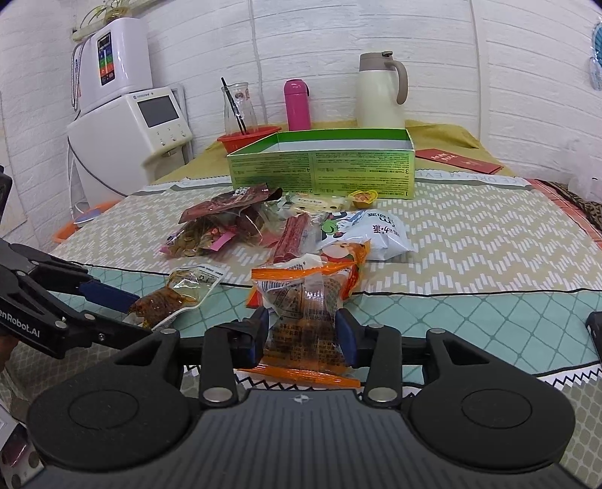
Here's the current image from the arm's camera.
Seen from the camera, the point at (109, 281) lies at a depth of 26.9 cm.
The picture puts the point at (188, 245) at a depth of 29.2 cm.
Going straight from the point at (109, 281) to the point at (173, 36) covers 92.9 cm.
